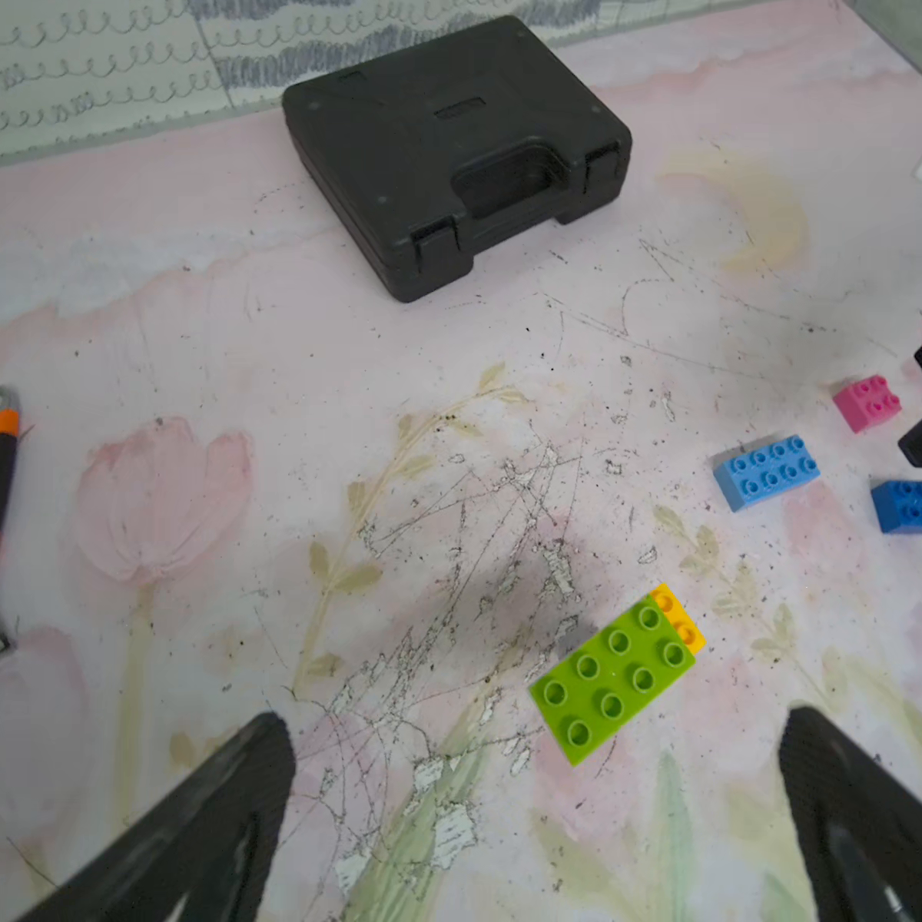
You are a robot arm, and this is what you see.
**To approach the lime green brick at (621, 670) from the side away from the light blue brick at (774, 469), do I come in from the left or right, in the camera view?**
left

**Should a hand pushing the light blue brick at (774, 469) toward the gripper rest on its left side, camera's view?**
no

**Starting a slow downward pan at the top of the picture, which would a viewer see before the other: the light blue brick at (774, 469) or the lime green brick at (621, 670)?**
the light blue brick

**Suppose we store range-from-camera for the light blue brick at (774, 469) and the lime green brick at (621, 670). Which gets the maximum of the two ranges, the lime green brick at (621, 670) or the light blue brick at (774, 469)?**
the light blue brick

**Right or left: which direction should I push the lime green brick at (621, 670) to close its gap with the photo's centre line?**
left

